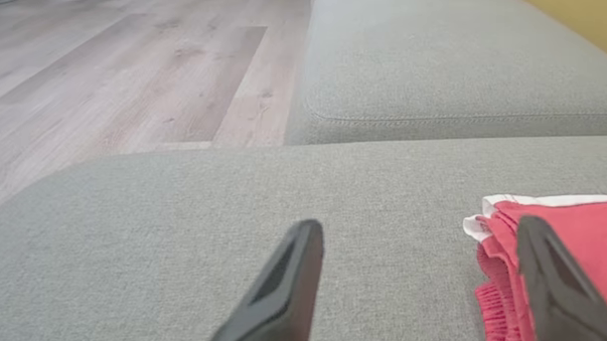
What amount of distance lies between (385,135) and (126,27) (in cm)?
221.7

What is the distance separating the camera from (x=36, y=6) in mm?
3041

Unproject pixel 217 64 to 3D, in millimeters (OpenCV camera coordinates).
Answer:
(-306, -393, 1965)

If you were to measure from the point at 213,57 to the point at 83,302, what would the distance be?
1.825 m

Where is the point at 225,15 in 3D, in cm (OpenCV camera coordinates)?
(-38.1, -79.6, 270.6)

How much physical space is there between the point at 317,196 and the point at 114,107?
4.556 feet

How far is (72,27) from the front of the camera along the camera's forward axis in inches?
101.28

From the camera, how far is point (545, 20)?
944 mm

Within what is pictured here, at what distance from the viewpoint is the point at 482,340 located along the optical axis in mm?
247

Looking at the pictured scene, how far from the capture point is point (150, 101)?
1676mm

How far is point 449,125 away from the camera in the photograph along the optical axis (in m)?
0.618

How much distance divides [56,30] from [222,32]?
762 millimetres

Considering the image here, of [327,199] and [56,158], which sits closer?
[327,199]

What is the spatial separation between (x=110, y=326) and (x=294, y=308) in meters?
0.250

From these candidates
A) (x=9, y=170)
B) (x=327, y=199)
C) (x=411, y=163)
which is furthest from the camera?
(x=9, y=170)

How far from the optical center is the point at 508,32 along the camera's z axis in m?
0.819

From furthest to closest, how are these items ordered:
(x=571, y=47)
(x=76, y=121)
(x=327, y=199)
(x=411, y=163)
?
(x=76, y=121)
(x=571, y=47)
(x=411, y=163)
(x=327, y=199)

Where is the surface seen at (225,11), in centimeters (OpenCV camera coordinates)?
(-39.3, -84.2, 279.3)

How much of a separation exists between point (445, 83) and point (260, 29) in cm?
188.2

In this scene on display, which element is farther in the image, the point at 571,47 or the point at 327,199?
the point at 571,47

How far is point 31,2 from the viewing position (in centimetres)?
319.3

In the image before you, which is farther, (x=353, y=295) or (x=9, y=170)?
(x=9, y=170)

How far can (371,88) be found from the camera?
2.218 feet
